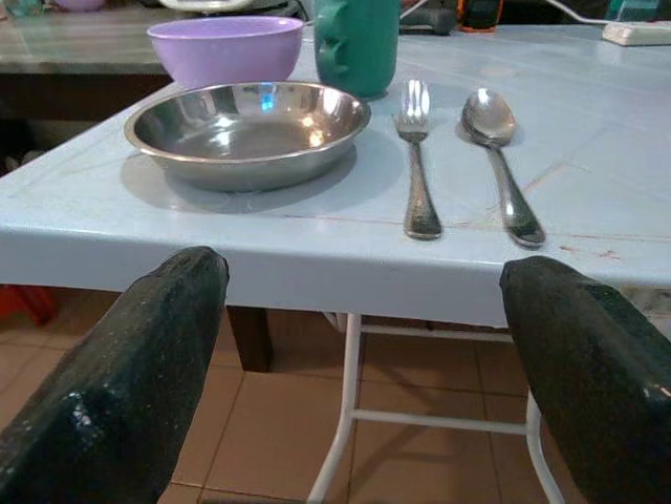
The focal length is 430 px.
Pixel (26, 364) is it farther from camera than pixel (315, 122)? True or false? True
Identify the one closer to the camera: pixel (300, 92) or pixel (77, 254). pixel (77, 254)
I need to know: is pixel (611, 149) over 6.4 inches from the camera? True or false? True
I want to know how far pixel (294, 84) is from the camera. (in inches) 13.4
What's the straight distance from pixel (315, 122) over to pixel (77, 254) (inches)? 7.4
